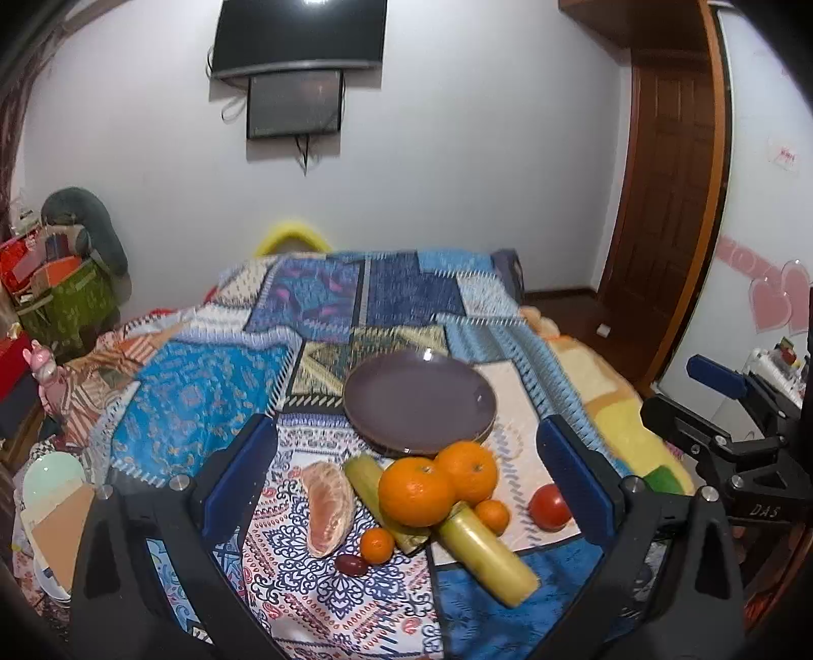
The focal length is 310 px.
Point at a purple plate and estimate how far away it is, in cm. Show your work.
Pixel: (419, 401)
Opposite edges: (342, 404), (496, 402)
Span in pixels = sqrt((496 - 342)^2 + (404 - 402)^2) = 154 px
True span ≈ 19.3 cm
Distance = focal length * true span / span in pixels = 310 * 19.3 / 154 = 38.9 cm
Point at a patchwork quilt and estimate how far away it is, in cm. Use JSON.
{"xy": [204, 401], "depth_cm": 31.8}
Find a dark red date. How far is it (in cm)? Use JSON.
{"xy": [351, 565], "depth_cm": 19.9}
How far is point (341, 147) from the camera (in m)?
1.18
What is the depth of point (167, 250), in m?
1.12
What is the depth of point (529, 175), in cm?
151.6
